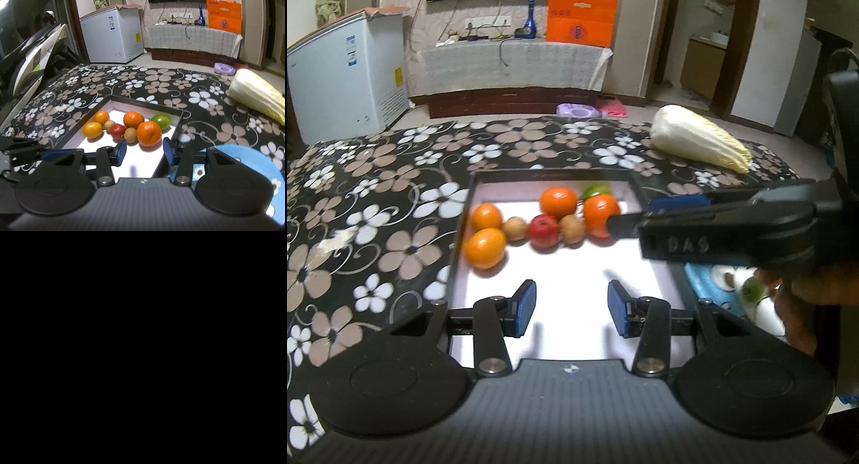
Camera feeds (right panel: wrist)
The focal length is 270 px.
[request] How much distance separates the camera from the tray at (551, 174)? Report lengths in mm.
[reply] I'd say 285 millimetres.
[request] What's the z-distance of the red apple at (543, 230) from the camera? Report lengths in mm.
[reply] Roughly 234 millimetres from the viewpoint.
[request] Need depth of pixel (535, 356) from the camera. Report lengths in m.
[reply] 0.176 metres, roughly.
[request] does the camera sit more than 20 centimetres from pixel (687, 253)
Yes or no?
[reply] No.
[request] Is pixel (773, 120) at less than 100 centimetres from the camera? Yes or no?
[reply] No.
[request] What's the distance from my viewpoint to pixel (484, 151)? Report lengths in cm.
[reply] 38.4 centimetres.
